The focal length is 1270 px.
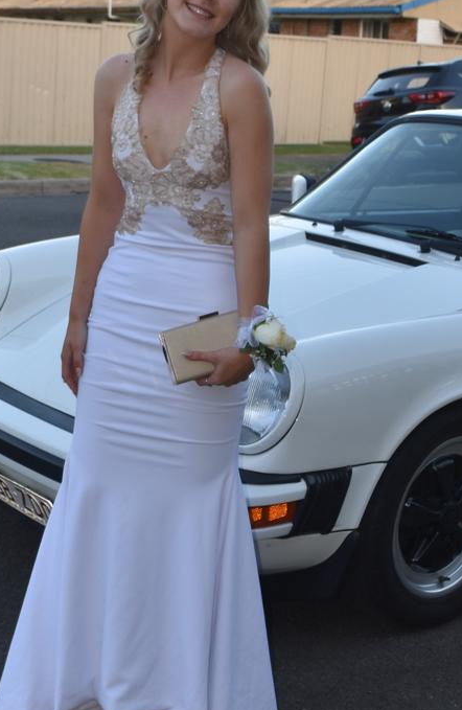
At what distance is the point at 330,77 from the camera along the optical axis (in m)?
27.3

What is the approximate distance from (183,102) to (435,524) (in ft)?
5.14

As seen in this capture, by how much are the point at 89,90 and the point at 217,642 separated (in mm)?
21320

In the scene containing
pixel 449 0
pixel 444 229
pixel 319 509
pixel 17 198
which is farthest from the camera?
pixel 449 0

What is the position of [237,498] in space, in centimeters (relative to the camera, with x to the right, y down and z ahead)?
(2, 33, 290)

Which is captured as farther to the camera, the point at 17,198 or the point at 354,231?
the point at 17,198

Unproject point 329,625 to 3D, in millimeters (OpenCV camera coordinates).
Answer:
(296, 812, 3811)

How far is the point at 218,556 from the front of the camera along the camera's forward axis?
113 inches

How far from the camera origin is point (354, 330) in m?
3.50

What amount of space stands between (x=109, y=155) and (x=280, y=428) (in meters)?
0.82

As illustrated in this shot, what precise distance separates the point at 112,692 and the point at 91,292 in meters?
0.95

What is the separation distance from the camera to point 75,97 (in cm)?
2304

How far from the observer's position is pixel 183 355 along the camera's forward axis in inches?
107

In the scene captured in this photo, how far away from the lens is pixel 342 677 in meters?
3.51

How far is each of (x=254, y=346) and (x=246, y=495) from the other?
577 millimetres

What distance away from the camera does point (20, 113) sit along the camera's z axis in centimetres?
2226

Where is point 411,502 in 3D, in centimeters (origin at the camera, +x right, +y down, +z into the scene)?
(52, 42, 365)

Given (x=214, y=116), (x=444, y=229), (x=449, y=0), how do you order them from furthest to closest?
(x=449, y=0) → (x=444, y=229) → (x=214, y=116)

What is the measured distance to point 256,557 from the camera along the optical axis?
3161 mm

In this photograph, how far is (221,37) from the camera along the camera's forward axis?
9.55ft

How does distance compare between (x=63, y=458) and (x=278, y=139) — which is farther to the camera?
(x=278, y=139)

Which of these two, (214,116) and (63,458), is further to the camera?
(63,458)

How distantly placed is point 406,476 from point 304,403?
0.42 meters
